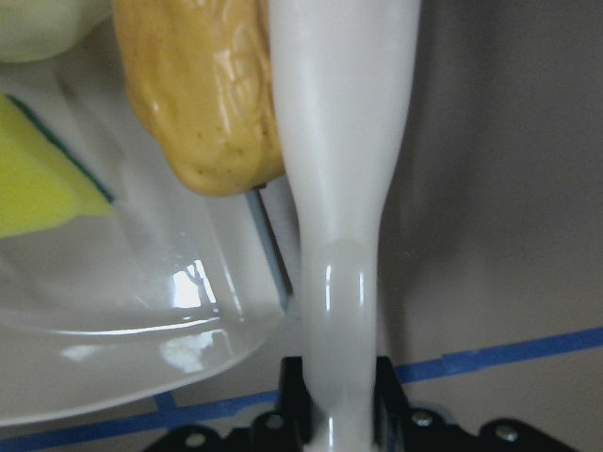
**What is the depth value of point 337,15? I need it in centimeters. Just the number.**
11.9

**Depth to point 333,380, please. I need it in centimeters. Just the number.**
13.4

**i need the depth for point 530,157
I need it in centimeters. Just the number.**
17.4

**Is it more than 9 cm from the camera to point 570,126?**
yes

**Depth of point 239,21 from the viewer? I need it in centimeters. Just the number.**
12.4

